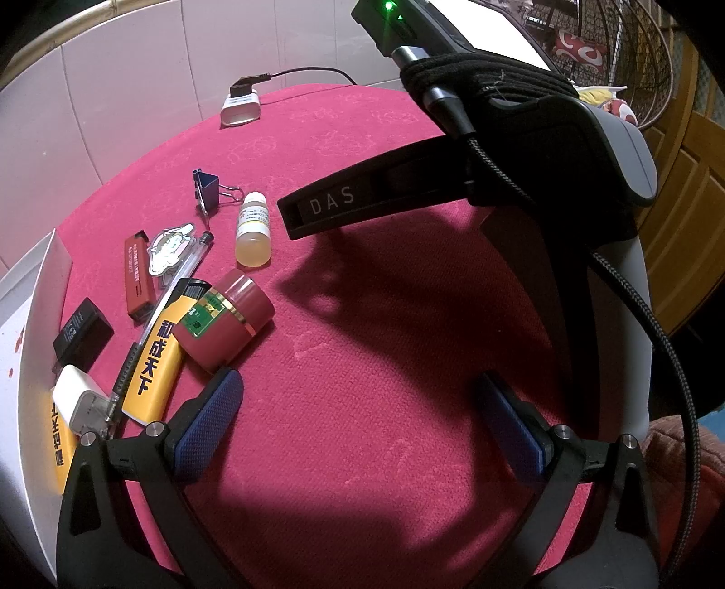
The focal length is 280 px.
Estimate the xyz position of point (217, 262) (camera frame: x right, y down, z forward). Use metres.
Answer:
(-0.084, -0.021, 0.151)

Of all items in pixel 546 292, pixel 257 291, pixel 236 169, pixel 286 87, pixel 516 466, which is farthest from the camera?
pixel 286 87

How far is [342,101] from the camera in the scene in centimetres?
33.8

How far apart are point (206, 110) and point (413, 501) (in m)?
0.526

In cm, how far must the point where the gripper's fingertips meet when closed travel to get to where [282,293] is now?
5.3

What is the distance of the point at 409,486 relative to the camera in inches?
3.37

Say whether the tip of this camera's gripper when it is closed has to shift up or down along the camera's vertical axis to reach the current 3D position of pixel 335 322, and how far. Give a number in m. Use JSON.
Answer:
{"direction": "up", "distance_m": 0.023}

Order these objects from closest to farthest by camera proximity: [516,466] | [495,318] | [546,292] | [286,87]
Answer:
1. [516,466]
2. [546,292]
3. [495,318]
4. [286,87]

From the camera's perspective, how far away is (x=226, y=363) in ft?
0.341

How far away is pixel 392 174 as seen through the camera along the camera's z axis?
76 millimetres

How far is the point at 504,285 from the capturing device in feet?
0.467

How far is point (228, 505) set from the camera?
0.077 m

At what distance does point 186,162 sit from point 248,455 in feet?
0.976

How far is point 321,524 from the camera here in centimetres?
7.6

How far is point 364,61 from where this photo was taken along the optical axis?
1.892 ft

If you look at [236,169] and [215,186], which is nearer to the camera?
[215,186]

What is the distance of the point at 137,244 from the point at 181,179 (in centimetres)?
10.8

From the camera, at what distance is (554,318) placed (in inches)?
3.49

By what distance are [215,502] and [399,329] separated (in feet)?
0.365

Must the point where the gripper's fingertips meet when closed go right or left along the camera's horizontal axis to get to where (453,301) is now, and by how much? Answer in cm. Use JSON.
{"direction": "right", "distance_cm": 4.8}

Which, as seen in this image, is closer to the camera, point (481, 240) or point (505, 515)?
point (505, 515)

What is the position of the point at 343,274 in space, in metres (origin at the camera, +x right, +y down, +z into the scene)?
(-0.008, -0.011, 0.145)

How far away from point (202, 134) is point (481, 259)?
1.237 ft

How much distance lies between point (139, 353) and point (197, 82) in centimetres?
42.9

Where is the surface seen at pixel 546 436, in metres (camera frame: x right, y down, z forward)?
(0.055, 0.041, 0.061)

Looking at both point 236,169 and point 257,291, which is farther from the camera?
point 236,169

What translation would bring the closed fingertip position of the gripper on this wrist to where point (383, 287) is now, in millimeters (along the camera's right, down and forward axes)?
(12, -39, 10)
